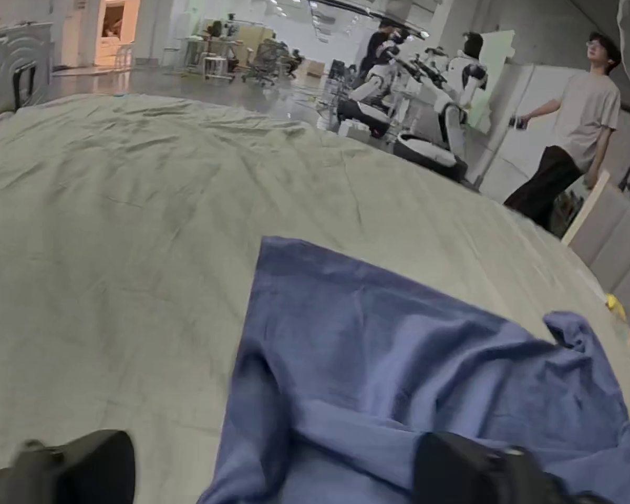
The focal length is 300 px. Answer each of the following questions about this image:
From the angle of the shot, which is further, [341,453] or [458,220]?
[458,220]

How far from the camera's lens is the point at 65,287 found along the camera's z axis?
0.168 metres

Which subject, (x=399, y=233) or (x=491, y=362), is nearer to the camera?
(x=491, y=362)

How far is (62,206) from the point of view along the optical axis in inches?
9.29

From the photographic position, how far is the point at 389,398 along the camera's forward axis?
0.576 ft

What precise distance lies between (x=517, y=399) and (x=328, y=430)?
0.211 metres

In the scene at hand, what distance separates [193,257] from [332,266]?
4.94 inches

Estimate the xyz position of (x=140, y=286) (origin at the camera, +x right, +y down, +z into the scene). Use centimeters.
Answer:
(-12.9, 2.2, 19.5)

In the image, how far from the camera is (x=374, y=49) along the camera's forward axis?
3.603 metres

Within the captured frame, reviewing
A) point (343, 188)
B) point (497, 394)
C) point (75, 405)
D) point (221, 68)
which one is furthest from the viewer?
point (221, 68)

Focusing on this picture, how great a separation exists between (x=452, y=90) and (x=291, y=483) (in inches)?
115.56

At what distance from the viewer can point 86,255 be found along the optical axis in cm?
19.9

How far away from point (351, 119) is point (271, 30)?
12.700ft

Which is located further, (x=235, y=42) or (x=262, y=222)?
(x=235, y=42)

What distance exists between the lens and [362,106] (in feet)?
11.743

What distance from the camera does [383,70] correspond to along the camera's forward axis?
3.435m

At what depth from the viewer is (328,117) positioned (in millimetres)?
4103

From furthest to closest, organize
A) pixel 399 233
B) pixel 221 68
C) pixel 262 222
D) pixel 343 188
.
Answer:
pixel 221 68
pixel 343 188
pixel 399 233
pixel 262 222

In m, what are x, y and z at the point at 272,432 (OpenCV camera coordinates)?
(-0.021, 0.097, 0.140)

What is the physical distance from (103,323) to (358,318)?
7.49 inches

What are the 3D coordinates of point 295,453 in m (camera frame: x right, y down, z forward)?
(-0.008, 0.109, 0.137)

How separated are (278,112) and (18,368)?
397.3 cm

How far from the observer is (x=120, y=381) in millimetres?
135
